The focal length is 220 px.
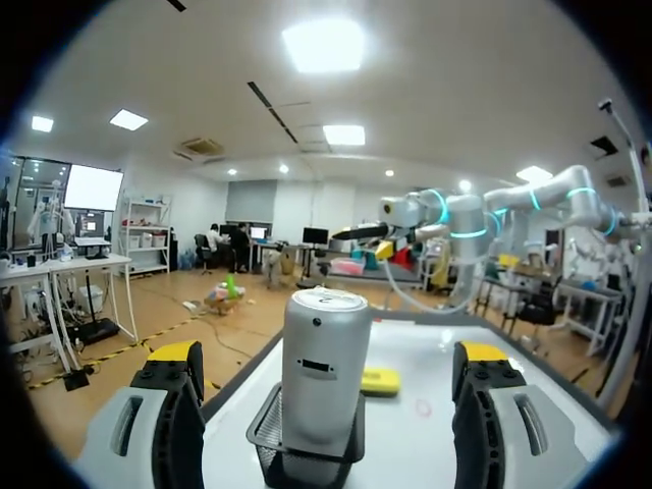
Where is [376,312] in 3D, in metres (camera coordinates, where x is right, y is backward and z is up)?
(0.152, -0.692, -0.202)

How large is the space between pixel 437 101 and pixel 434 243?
12.480 ft

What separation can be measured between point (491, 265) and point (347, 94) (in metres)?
2.541

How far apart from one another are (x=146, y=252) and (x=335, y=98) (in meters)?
4.535

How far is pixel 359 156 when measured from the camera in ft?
12.239

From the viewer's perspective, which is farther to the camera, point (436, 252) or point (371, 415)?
point (436, 252)

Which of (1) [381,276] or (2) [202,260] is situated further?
(2) [202,260]

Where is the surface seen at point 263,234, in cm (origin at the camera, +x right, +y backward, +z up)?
(-176.3, -543.7, 44.6)

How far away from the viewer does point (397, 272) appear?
1.863 metres

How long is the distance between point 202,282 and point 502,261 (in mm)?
6392

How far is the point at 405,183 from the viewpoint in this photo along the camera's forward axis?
16.403 ft

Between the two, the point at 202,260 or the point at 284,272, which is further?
the point at 202,260

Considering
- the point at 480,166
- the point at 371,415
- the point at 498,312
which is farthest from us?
the point at 480,166

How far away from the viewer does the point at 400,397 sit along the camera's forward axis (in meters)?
0.266

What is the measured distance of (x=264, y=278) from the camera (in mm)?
4573

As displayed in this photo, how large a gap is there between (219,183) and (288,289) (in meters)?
3.861

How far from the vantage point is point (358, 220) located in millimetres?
5208

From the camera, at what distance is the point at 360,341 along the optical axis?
102 millimetres

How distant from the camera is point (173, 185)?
387.8 centimetres

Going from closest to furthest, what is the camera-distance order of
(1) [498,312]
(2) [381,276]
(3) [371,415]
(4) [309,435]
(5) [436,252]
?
(4) [309,435] < (3) [371,415] < (2) [381,276] < (1) [498,312] < (5) [436,252]

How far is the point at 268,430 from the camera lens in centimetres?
11.2

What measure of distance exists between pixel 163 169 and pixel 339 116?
13.064ft

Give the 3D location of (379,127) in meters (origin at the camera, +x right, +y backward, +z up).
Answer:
(0.696, -2.682, 1.782)
